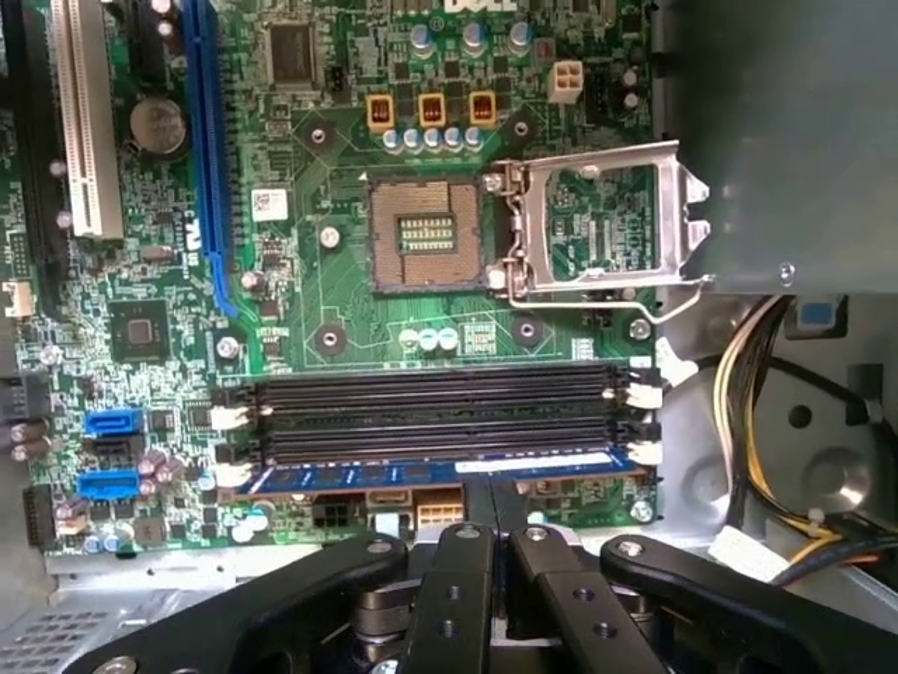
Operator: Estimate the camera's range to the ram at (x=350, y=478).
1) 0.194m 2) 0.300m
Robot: 1
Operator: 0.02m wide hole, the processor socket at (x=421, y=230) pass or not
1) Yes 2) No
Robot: 2
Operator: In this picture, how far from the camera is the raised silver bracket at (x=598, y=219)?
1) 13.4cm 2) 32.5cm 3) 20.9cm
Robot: 3
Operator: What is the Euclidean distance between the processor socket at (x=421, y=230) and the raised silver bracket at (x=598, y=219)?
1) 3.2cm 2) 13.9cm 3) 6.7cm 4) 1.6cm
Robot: 3
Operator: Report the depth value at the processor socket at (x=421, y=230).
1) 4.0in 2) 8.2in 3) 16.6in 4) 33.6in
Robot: 2
